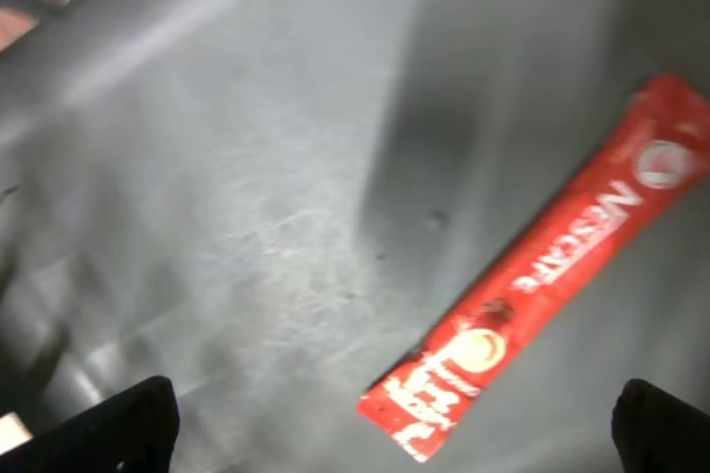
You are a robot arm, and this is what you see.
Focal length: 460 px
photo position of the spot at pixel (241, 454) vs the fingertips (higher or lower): lower
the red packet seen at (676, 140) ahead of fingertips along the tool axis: 75 millimeters
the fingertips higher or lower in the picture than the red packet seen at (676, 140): lower
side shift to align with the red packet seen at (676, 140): 91 millimeters to the right
